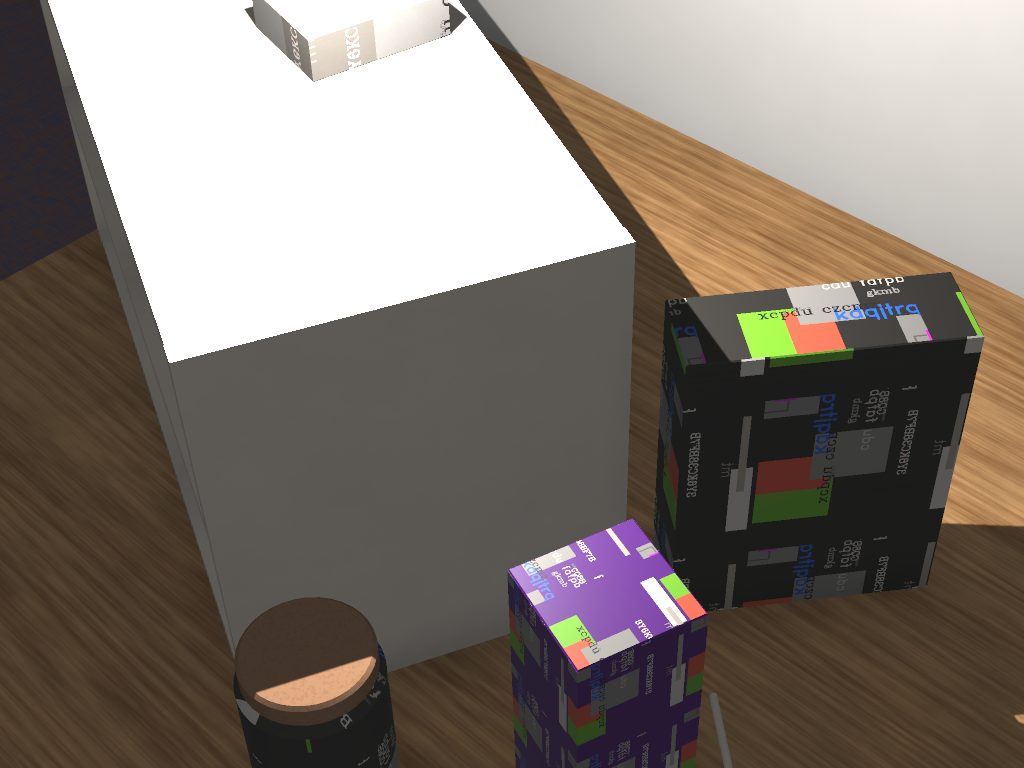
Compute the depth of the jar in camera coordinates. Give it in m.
0.766 m
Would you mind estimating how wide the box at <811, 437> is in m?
0.175 m
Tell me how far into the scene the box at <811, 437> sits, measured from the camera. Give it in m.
0.887 m
